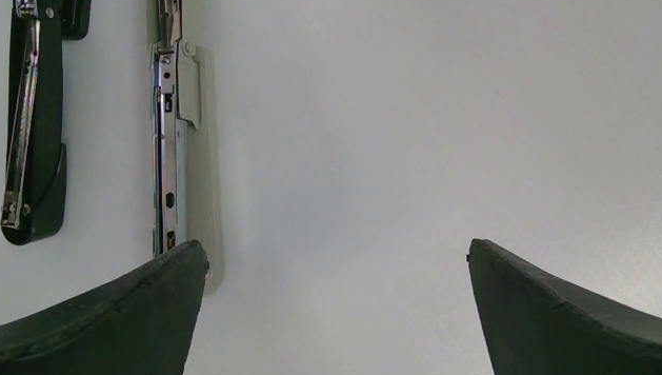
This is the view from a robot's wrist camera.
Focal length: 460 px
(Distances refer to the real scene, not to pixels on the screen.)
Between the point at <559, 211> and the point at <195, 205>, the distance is 20.8 centimeters.
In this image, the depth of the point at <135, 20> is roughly 29.7 centimeters.
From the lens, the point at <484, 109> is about 24.9 centimeters away.
